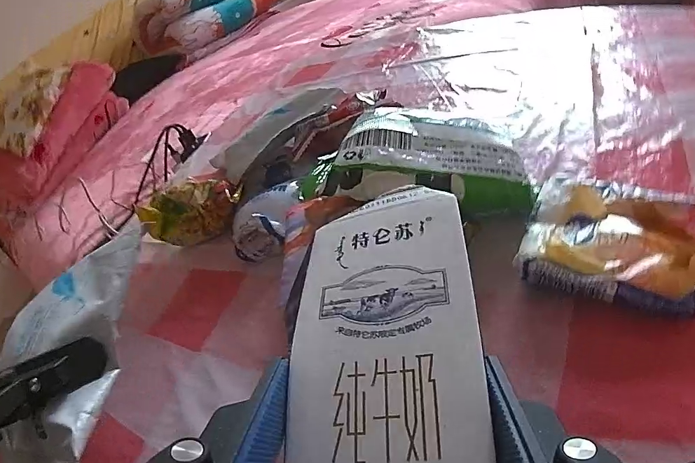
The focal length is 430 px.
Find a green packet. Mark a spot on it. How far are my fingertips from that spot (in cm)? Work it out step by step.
Where the fingertips would meet: pixel (392, 378), depth ~ 12.9 cm
Green packet: pixel (395, 147), depth ~ 18.2 cm
Forward = object depth - fingertip depth = 18.2 - 12.9 = 5.3 cm
Right of the fingertips ~ 0.2 cm
Down from the fingertips ~ -8.5 cm
Straight-line distance = sqrt(forward**2 + right**2 + down**2) = sqrt(5.3**2 + 0.2**2 + (-8.5)**2) = 10.0 cm
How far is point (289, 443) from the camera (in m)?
0.10
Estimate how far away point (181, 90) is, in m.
1.33
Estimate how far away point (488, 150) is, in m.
0.19
